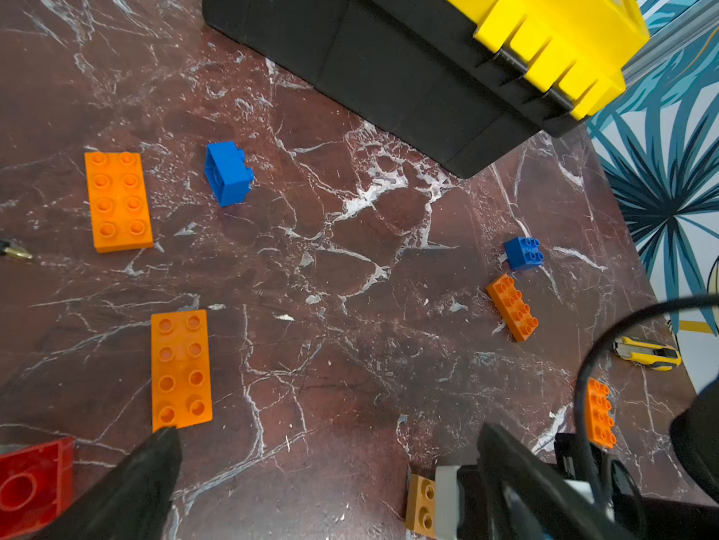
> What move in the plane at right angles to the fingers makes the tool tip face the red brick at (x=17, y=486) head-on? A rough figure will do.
left: 14 centimetres, down: 6 centimetres
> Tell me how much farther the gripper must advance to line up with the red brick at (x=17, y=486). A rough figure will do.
2 centimetres
